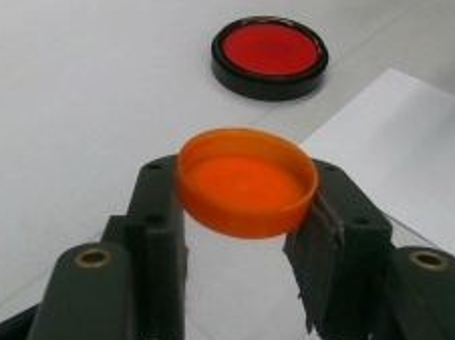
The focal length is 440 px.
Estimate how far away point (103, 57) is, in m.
0.268
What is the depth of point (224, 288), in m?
0.177
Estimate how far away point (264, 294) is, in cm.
17.6
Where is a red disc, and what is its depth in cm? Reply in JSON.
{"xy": [268, 49], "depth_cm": 25.7}
